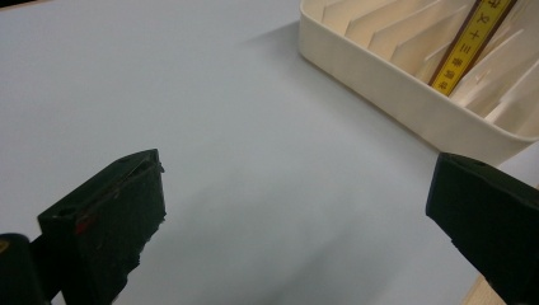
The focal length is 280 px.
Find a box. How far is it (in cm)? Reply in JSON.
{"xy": [467, 43], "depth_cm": 21.2}
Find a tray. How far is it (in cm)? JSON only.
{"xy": [393, 89], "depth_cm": 22.7}
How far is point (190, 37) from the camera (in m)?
0.318
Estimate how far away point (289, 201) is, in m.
0.199
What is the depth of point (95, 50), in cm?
29.4
